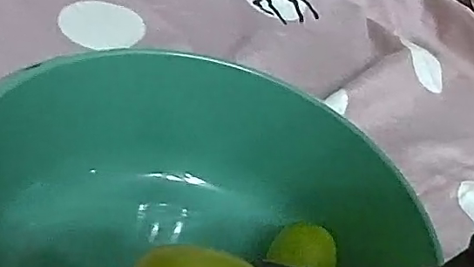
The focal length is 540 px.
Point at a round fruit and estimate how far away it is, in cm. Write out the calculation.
Position in the image: (306, 248)
Edge pixels: (275, 238), (336, 254)
Span in pixels = sqrt((336 - 275)^2 + (254 - 238)^2) = 63 px
Physical span: about 3.2 cm
Depth = focal length * physical span / span in pixels = 540 * 3.2 / 63 = 27.4 cm
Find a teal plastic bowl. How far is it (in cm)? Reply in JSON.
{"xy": [84, 161], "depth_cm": 27.7}
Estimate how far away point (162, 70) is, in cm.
26.9
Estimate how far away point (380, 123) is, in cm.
41.6
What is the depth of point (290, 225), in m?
0.274
